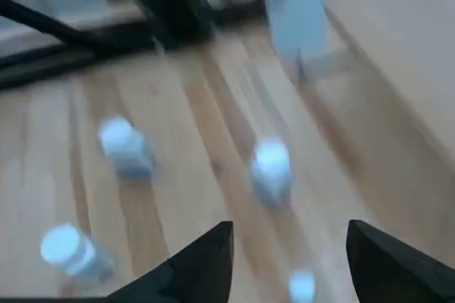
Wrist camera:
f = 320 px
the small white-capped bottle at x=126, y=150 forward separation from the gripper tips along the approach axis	30 cm
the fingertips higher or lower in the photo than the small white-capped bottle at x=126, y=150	lower
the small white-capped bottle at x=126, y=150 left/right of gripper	left
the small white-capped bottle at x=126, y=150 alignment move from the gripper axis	18 cm to the left and 5 cm down
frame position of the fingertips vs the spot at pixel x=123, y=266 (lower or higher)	higher
